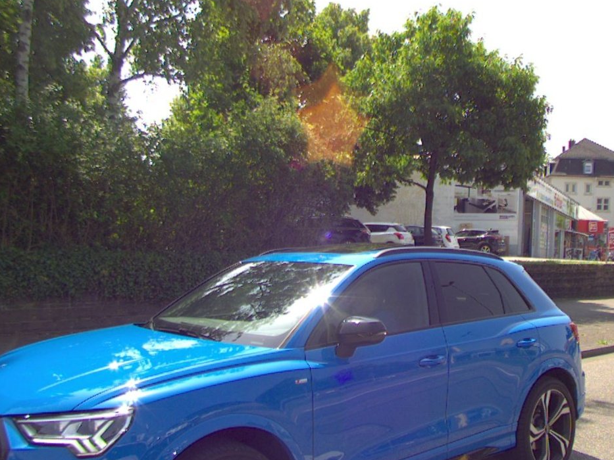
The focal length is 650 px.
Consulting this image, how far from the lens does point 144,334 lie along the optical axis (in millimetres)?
3498

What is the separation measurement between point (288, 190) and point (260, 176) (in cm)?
108

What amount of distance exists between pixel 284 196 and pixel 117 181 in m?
3.87

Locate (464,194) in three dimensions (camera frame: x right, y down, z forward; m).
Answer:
(10.09, -2.17, 41.91)

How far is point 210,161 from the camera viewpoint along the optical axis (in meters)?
12.5

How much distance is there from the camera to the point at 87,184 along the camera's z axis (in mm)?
11288

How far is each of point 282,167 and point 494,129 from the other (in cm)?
765

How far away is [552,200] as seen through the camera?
1853 inches

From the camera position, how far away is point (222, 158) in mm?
12932

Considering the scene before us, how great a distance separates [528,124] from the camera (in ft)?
60.5

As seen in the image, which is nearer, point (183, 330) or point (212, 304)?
point (183, 330)

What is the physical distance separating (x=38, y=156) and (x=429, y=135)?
37.1ft

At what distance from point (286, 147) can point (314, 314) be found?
10.5 meters

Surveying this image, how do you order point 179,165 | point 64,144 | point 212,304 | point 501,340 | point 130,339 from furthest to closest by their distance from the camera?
point 179,165 → point 64,144 → point 212,304 → point 501,340 → point 130,339

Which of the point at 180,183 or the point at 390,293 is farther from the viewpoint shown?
the point at 180,183

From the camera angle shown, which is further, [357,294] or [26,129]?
[26,129]

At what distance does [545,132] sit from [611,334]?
1089 cm

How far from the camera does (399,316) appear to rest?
13.5ft

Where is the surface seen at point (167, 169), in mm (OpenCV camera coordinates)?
(-2568, -1061, 12141)

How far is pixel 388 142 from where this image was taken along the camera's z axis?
2324 centimetres

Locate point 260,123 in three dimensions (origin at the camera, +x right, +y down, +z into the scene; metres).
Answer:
(-0.92, -2.05, 13.32)

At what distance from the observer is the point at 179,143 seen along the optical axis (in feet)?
40.5

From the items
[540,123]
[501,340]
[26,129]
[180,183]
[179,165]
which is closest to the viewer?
[501,340]
